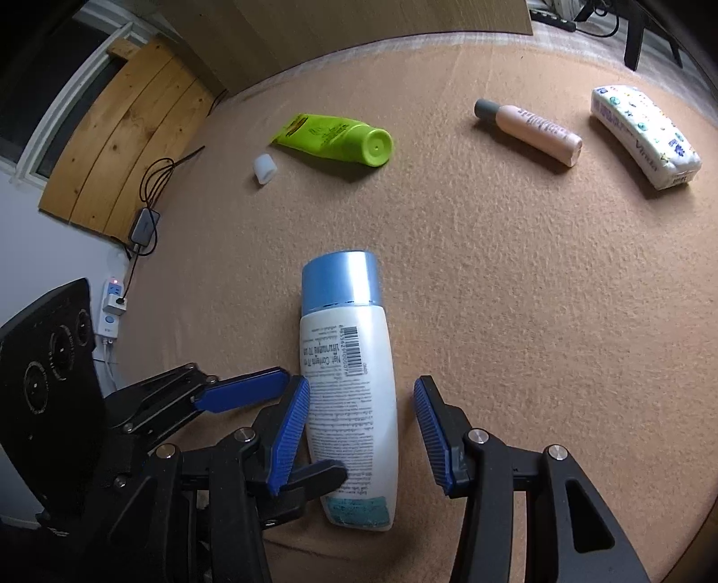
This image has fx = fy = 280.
If a sensor reports each object's distance from the lens in meters, which reading would be lower, the green tube or the pink bottle at (529, 125)?

the pink bottle

From which side of the photo should a sideways-moving cover start so that the blue cap at (341, 281) stays visible longer than the pink bottle at (529, 125), right or left?

right

Counting pixel columns from the left edge, does the green tube sit in a higher-numbered column than the pink bottle at (529, 125)?

no

When a scanner sweeps this picture from top to bottom, does it reach the blue cap at (341, 281) earlier than the pink bottle at (529, 125)?

no

